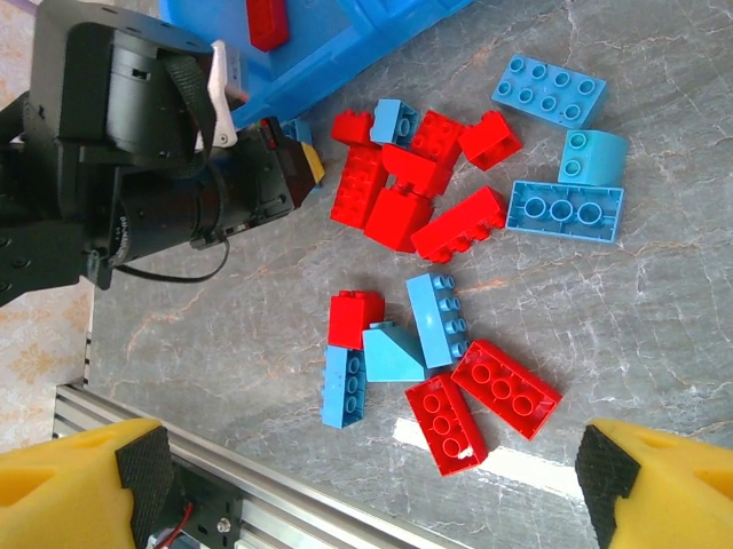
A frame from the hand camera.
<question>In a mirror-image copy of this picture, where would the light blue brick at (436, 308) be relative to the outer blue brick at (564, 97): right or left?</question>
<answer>right</answer>
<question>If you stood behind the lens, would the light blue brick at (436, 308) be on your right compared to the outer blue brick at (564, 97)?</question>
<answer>no</answer>
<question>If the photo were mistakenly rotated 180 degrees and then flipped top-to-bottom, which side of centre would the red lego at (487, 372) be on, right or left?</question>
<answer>left</answer>
